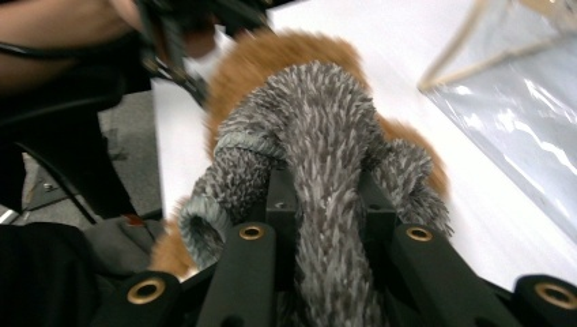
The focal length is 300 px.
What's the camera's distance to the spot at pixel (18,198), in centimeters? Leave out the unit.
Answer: 87
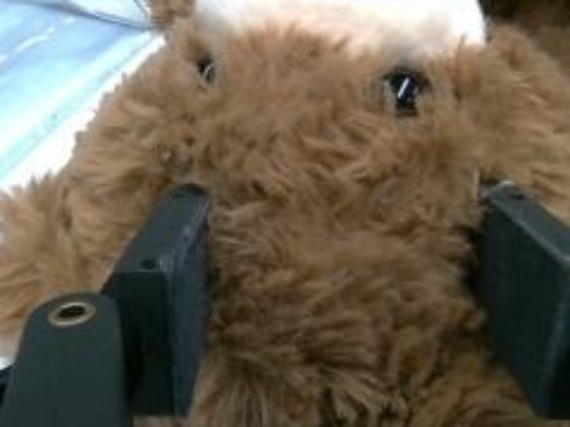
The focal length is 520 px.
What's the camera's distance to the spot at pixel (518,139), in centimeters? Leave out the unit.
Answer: 10
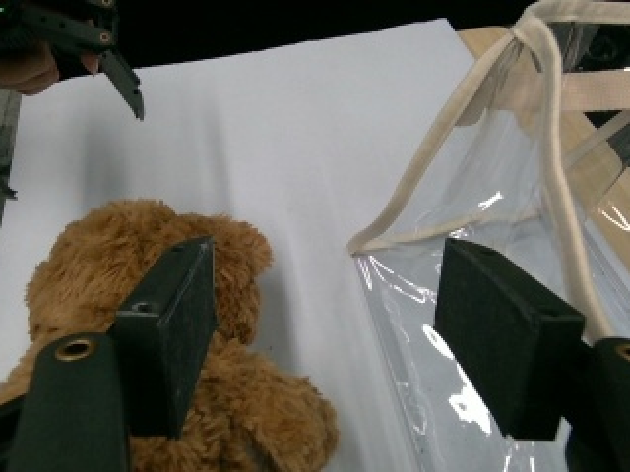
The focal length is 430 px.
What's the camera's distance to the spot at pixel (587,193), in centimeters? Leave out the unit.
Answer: 39
